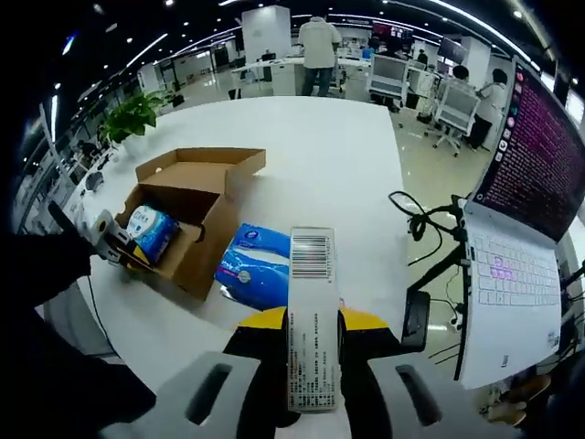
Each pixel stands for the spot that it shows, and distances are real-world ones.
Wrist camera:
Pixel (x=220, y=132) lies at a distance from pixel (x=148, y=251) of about 53 centimetres.
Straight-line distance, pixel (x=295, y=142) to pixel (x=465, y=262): 51 centimetres.
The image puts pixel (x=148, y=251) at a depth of 27 centimetres.
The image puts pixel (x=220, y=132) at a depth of 62 centimetres.
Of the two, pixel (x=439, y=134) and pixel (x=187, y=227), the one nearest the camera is pixel (x=187, y=227).
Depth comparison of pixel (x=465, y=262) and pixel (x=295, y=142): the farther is pixel (x=295, y=142).
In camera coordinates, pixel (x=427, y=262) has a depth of 116 centimetres.
